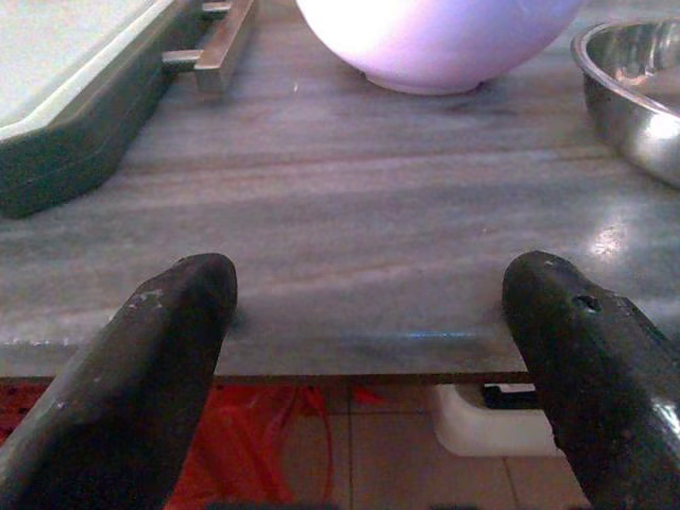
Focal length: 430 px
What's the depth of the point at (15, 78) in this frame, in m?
0.160
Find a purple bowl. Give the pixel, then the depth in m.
(436, 36), 0.160 metres
